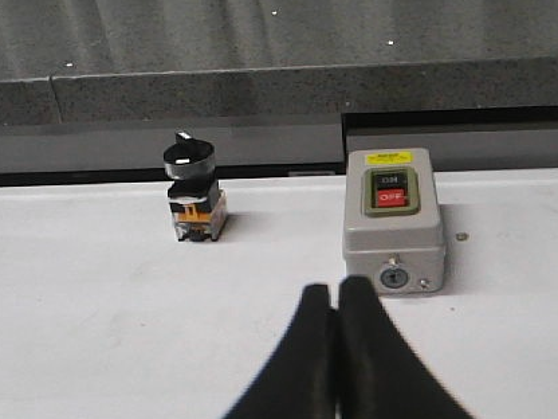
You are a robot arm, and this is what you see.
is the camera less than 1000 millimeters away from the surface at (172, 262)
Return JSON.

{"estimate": true}

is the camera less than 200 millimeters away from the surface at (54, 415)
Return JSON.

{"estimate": false}

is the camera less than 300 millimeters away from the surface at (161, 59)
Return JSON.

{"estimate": false}

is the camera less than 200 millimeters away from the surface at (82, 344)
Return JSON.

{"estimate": false}

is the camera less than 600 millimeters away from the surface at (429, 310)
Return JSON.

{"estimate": true}

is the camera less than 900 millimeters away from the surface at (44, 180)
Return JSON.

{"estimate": true}

